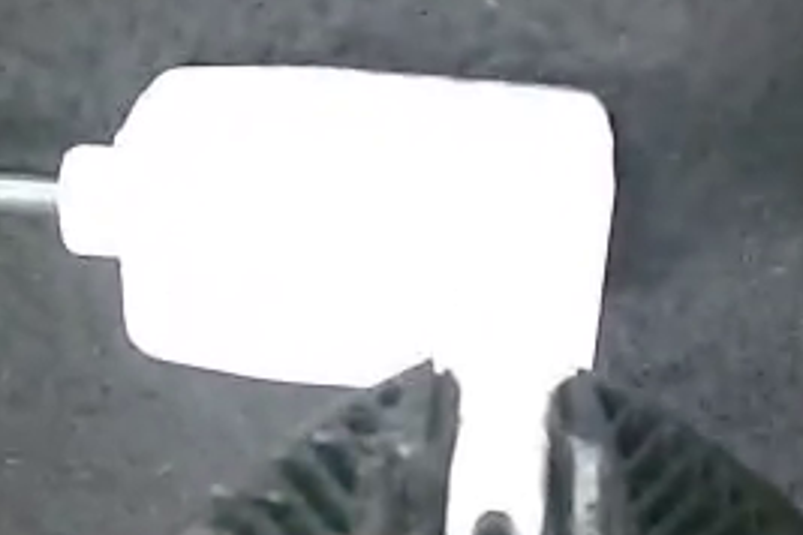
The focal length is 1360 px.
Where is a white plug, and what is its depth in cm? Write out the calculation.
Position in the image: (311, 226)
Opposite edges: (125, 284), (595, 331)
Apparent span = √((595 − 125)² + (331 − 284)²) = 472 px
Real span ≈ 5.0 cm
Depth = focal length × real span / apparent span = 1360 × 5.0 / 472 = 14.4 cm
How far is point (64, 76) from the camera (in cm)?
14.3
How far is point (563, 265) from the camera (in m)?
0.139
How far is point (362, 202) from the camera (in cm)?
13.8
